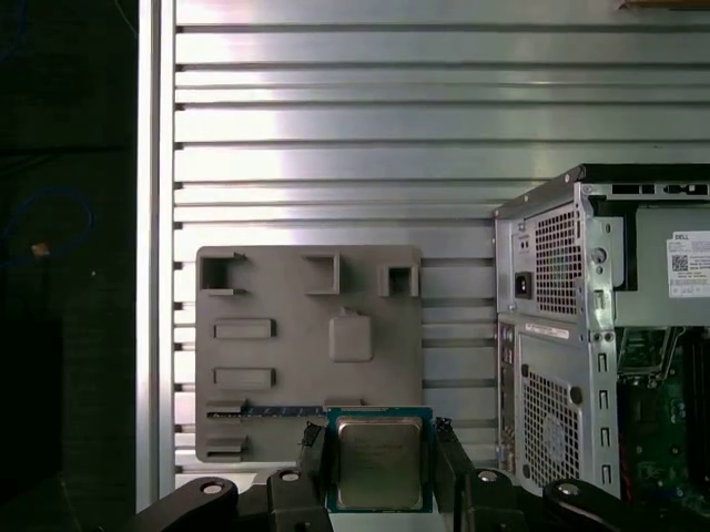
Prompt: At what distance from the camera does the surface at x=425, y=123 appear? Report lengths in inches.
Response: 17.3 inches

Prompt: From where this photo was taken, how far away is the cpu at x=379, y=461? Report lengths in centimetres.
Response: 14.9 centimetres

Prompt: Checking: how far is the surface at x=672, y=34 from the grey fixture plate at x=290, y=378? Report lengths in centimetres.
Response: 52.1 centimetres

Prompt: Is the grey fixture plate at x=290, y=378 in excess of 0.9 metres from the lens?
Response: No

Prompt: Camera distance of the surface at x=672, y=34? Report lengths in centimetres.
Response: 44.6 centimetres

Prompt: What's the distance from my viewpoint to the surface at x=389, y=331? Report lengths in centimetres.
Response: 42.5 centimetres

